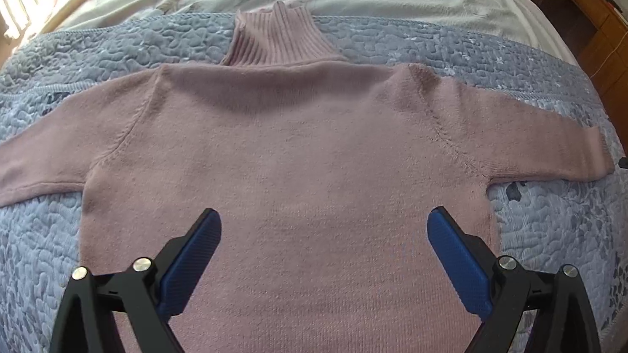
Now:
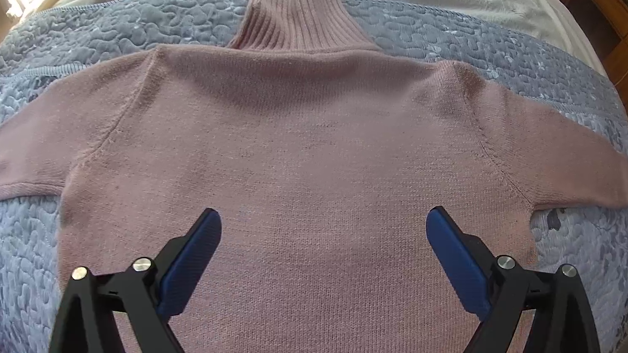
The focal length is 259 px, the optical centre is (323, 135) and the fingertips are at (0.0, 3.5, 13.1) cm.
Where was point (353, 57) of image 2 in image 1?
[323, 67]
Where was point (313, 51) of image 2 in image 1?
[290, 64]
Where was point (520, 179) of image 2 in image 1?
[474, 157]
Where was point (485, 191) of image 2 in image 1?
[441, 168]
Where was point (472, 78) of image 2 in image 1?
[427, 76]
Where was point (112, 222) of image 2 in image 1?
[130, 207]
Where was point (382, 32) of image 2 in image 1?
[349, 44]
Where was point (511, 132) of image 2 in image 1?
[465, 118]
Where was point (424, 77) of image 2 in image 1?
[383, 79]
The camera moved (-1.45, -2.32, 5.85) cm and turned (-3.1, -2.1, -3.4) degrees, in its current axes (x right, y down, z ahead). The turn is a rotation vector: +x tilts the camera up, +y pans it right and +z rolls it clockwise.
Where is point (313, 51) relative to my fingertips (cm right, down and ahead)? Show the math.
In image 1: (290, 64)
Lens distortion: small
With the camera's turn undone = (290, 64) rotated by (3.1, 2.1, 3.4) degrees = (304, 47)
Disparity in x = 304 - 313 = -9 px, too small to triangulate
Estimated depth ≈ 25.9 cm
Right of the camera ≈ -1.1 cm
Down from the camera ≈ -8.8 cm
Offset = (right, down, depth) - fingertips = (-1.1, -8.8, 25.9) - (0.0, 3.5, 13.1) = (-1.1, -12.3, 12.8) cm
If I closed now, would that point be between the fingertips? no
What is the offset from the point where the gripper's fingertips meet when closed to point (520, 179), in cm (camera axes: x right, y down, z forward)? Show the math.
In image 1: (474, 157)
Lens distortion: too large to triangulate
Estimated depth ≈ 21.4 cm
Right of the camera ≈ 20.9 cm
Down from the camera ≈ 4.7 cm
Offset = (right, down, depth) - fingertips = (20.9, 4.7, 21.4) - (0.0, 3.5, 13.1) = (20.9, 1.2, 8.3) cm
If I closed now, would that point be between the fingertips? no
